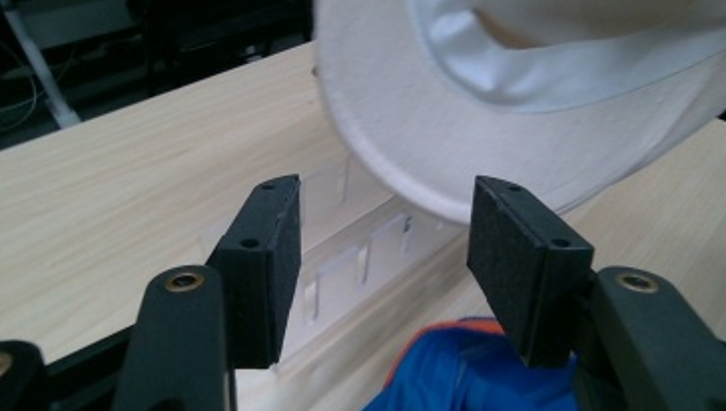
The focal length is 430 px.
### The table at <86, 220> — depth?
a: 34 cm
b: 11 cm
c: 20 cm
a

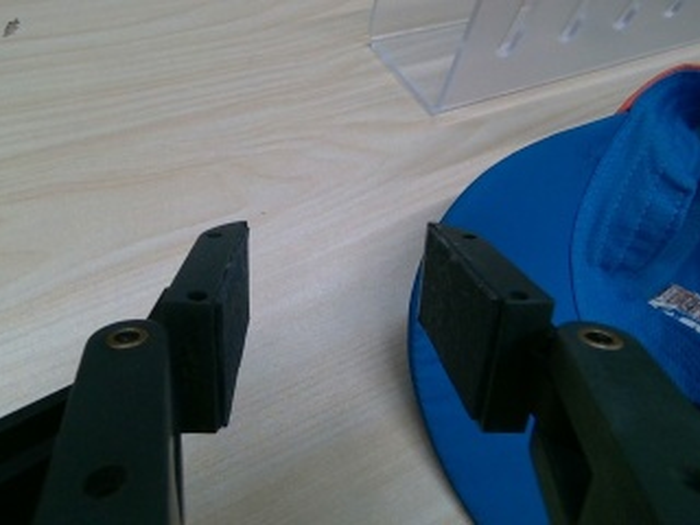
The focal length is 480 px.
### Point <572, 392> — depth?
a: 7 cm
b: 2 cm
c: 4 cm
a

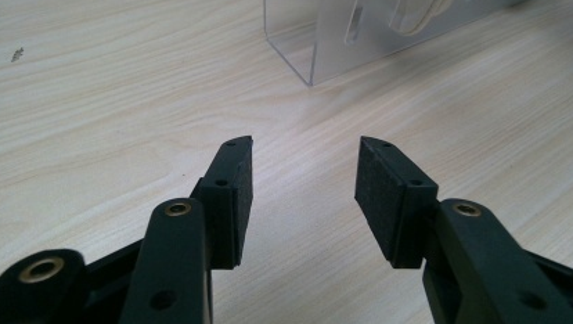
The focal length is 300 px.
### Point <184, 222> — depth?
a: 7 cm
b: 4 cm
a

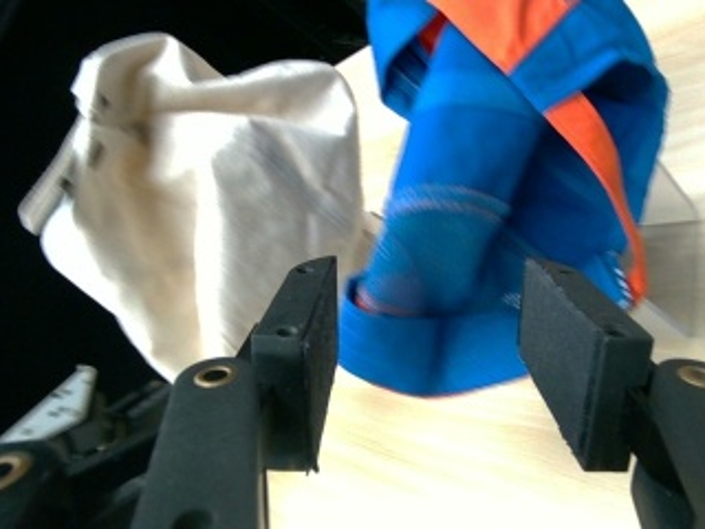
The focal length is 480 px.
### The beige cap at <199, 188> — depth?
a: 46 cm
b: 11 cm
c: 6 cm
d: 23 cm
d

